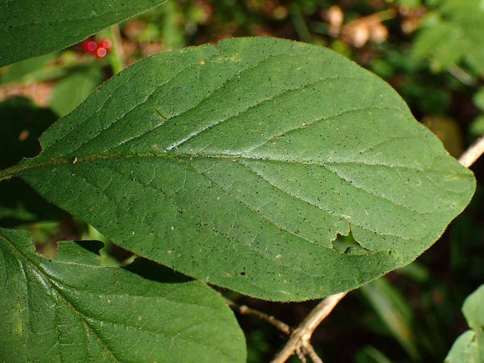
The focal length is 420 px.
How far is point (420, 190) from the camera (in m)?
0.060
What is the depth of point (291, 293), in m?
0.054
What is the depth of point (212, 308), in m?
0.060
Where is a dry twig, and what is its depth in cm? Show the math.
Location: (259, 315)
Edge pixels: (223, 298), (291, 330)
Apparent span = sqrt((291 - 223)^2 + (330 - 298)^2) = 75 px
True span: about 1.2 cm
Depth = focal length * true span / apparent span = 420 * 1.2 / 75 = 6.7 cm
